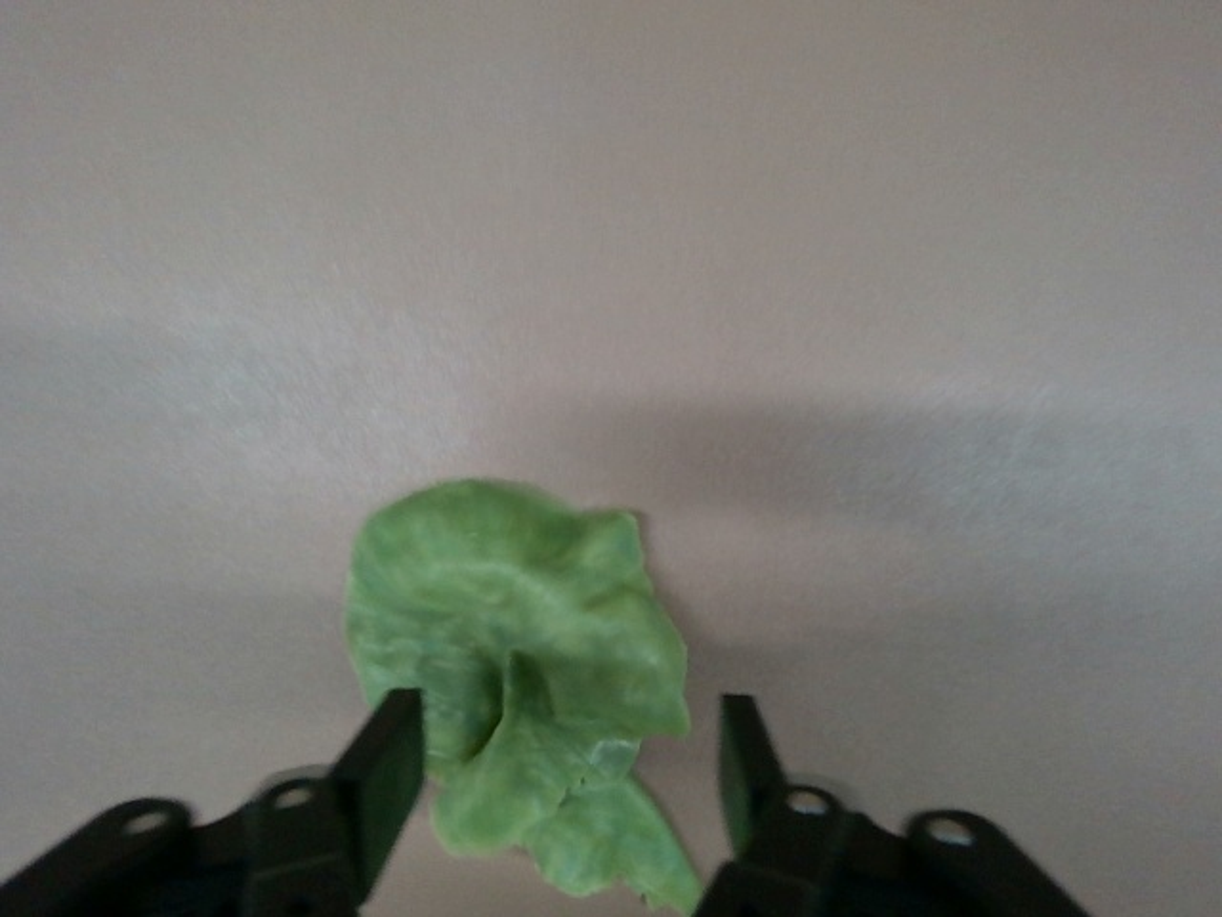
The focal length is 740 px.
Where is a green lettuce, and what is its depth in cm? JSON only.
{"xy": [499, 600], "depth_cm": 20.1}
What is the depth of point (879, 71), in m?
0.212
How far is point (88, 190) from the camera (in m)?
0.208
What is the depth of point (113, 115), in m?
0.207
